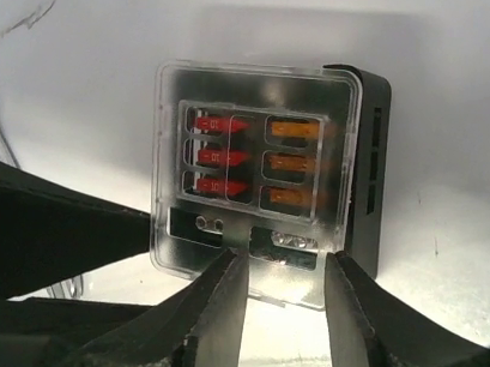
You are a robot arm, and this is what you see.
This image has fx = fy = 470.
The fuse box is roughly 95 millimetres across.
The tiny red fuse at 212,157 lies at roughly 186 millimetres from the camera.
